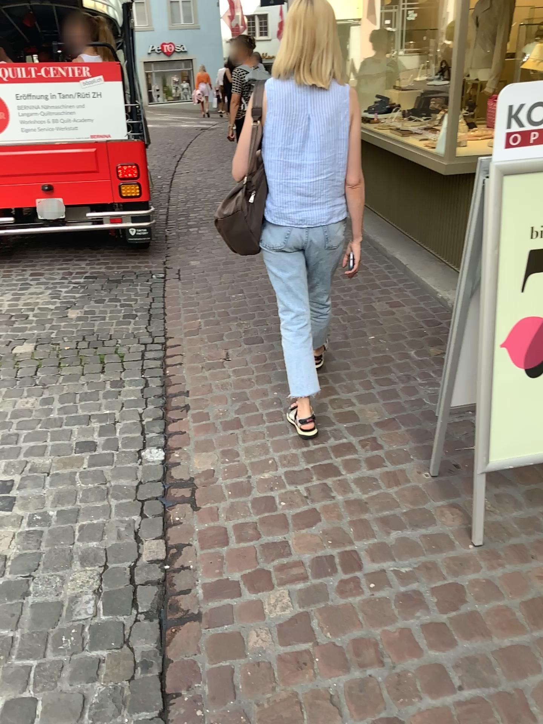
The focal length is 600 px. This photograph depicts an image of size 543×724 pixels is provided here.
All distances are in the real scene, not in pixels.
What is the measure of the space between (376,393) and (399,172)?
1.86 meters

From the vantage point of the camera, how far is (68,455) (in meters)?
2.48

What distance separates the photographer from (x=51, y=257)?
15.8ft

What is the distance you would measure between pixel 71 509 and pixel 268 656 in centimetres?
94

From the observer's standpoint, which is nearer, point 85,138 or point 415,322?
point 415,322

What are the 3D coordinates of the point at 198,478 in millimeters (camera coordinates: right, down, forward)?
(-283, 484, 2355)

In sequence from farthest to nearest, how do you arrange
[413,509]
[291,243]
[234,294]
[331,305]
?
[234,294]
[331,305]
[291,243]
[413,509]

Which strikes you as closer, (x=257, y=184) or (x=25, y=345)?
(x=257, y=184)

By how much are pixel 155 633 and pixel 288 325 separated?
4.00 feet

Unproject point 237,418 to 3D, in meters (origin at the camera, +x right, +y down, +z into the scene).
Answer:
(-0.15, 0.29, 2.71)

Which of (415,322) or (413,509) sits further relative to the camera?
(415,322)

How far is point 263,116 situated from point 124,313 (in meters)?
2.03

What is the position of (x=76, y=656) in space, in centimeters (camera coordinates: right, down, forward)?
(-53, 83, 166)

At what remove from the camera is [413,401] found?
2729mm

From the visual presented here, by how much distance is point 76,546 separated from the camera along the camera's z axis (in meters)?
2.03

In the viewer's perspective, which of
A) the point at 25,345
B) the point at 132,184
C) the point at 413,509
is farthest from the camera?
the point at 132,184

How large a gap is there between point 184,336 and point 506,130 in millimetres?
2271

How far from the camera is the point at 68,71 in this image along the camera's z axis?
405 centimetres

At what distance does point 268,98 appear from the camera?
6.88 ft

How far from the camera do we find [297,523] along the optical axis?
6.87ft

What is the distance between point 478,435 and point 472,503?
0.24 meters

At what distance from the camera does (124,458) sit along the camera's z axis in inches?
97.3

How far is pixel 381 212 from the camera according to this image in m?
4.59
